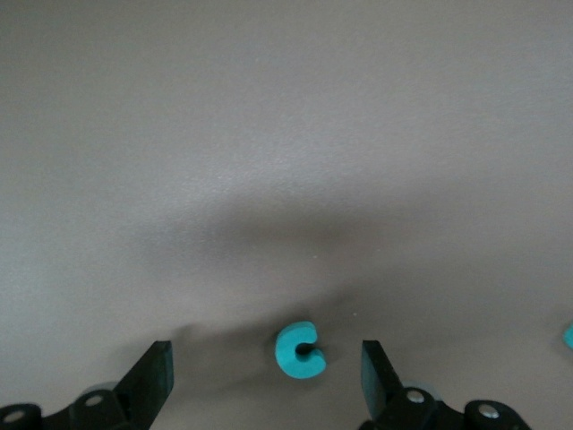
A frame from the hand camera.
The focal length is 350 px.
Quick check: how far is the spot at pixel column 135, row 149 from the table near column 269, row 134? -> 6.2 cm.
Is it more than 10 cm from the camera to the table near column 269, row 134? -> Yes.
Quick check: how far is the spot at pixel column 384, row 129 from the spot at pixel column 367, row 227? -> 4.6 cm.
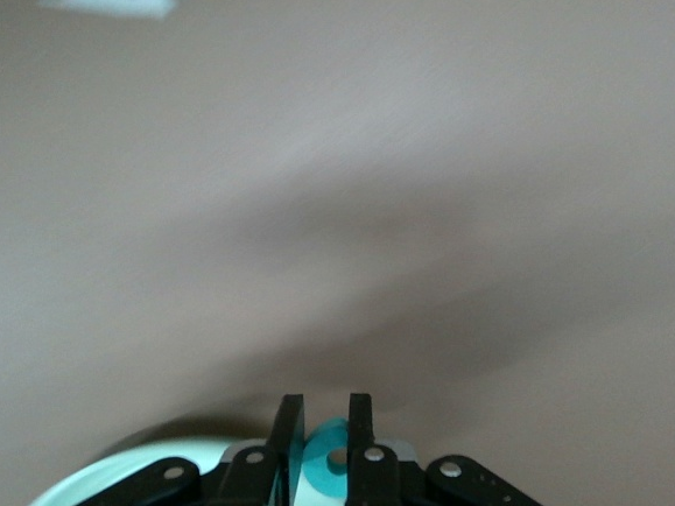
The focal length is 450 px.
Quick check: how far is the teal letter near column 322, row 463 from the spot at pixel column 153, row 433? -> 11.0 cm.
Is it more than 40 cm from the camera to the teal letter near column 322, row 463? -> No.
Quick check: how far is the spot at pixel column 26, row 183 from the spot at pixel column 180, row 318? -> 8.9 cm.
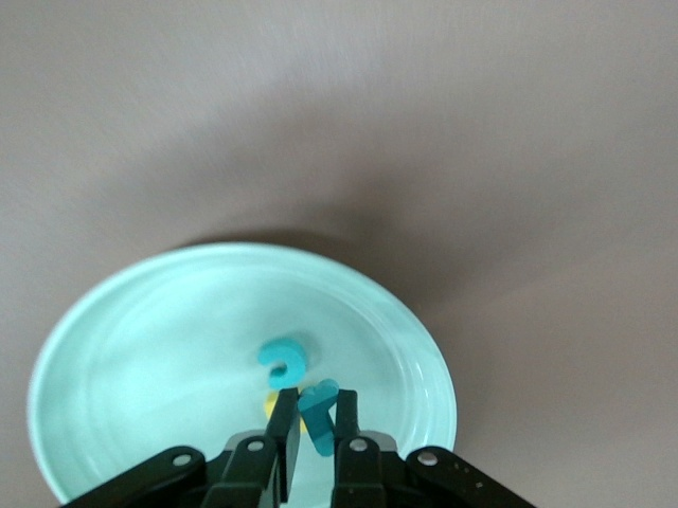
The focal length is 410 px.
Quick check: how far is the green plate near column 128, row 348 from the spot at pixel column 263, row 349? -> 6.3 cm.
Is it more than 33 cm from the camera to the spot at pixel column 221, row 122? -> No.
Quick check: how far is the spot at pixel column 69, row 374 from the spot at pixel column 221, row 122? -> 13.3 cm.
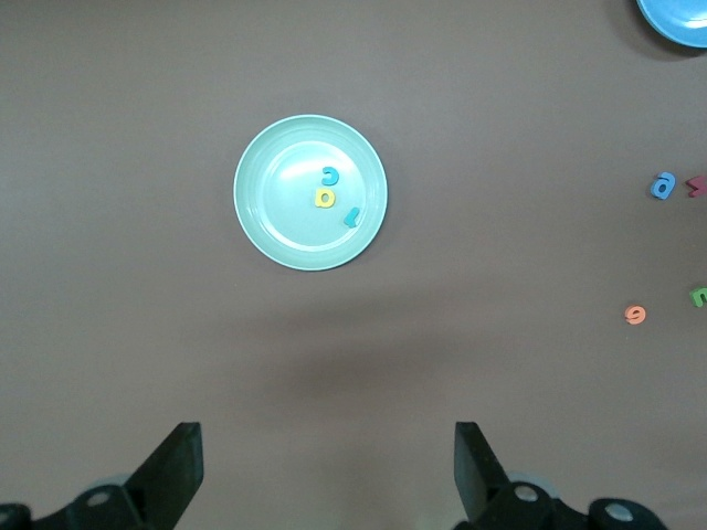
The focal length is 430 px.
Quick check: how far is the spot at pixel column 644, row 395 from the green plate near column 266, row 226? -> 59.2 cm.
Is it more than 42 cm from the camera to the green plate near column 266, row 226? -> Yes.
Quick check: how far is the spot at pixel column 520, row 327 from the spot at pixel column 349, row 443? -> 29.8 cm.
